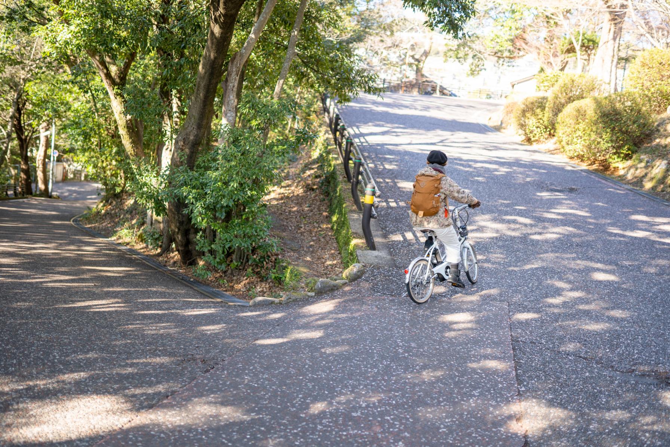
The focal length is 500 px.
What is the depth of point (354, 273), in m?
7.695
